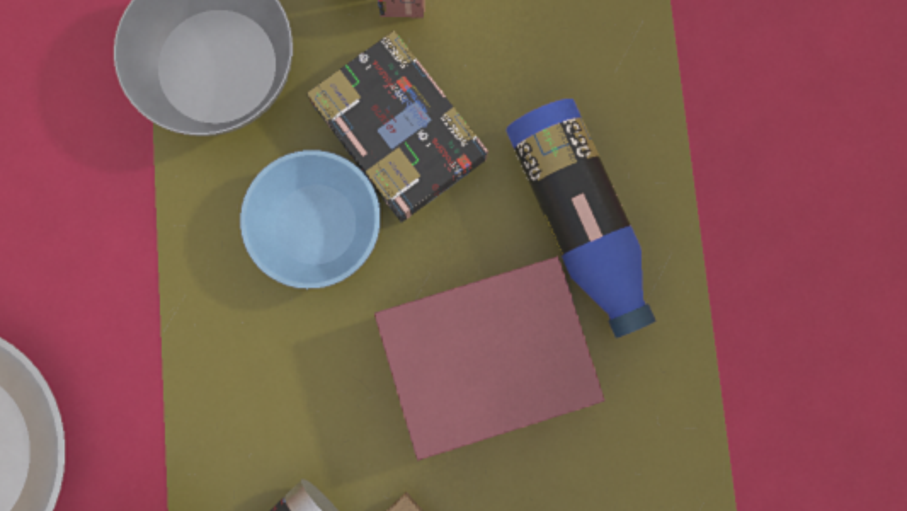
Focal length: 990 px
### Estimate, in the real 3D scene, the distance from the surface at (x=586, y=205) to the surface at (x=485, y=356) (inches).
5 inches.

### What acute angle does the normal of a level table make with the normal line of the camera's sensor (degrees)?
6 deg.

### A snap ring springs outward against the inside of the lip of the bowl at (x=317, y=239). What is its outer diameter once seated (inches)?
4 inches.

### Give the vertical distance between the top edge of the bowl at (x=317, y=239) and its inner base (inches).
1 inch.

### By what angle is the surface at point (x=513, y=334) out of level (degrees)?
0 deg.

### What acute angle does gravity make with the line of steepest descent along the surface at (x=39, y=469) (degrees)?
62 deg.

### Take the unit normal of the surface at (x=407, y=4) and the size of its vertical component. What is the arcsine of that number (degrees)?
0 deg.

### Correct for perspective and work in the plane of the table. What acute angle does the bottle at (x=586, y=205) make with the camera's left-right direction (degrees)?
67 deg.

